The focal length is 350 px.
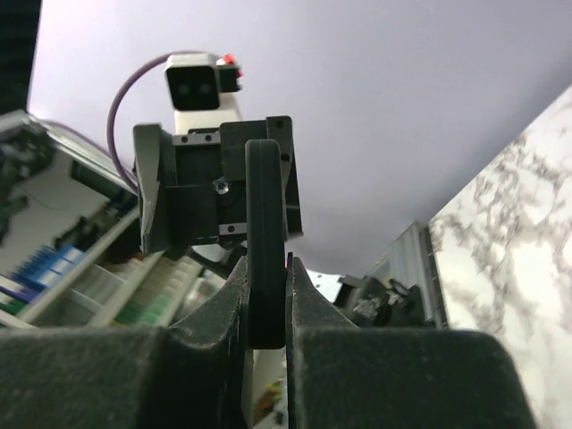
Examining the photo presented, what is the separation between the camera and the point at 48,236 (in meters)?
2.49

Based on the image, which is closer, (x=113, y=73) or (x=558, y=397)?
(x=558, y=397)

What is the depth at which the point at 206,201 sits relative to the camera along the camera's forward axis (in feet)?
0.95

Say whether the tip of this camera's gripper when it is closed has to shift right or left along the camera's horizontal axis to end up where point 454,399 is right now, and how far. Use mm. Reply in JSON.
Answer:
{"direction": "right", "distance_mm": 21}

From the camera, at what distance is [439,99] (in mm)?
638

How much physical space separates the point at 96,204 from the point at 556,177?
3.14 m

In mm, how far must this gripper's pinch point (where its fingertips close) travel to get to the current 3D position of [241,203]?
161

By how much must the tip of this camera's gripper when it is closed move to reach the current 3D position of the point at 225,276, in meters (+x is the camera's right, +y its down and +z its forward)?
(-0.110, 0.091, 0.499)

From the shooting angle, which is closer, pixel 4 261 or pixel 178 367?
pixel 178 367

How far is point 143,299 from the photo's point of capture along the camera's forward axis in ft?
7.78

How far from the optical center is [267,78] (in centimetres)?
67.9

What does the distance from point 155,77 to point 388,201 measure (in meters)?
0.56

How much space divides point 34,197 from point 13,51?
1.05 meters

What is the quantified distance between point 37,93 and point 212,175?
0.77 meters

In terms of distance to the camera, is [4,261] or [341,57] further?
[4,261]

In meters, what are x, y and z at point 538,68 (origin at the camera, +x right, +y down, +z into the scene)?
(0.417, -0.247, 0.578)

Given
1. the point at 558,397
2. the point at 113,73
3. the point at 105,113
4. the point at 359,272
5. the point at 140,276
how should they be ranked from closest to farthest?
the point at 558,397, the point at 113,73, the point at 105,113, the point at 359,272, the point at 140,276

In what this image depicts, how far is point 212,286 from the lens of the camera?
2.56 meters

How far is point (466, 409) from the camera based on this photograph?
3.0 cm

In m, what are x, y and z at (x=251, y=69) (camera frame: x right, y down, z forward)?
(-0.071, -0.285, 0.677)

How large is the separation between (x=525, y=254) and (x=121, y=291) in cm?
226.7

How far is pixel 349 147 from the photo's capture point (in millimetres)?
725

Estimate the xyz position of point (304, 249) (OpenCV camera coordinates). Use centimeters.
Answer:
(4.0, 8.5, 89.6)

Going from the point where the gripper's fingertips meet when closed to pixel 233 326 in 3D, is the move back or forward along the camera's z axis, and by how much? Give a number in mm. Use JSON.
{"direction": "back", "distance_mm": 71}

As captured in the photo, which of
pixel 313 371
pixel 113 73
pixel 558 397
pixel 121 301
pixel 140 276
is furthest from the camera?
pixel 140 276

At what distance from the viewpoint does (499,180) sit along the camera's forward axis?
594mm

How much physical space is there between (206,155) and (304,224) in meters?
0.57
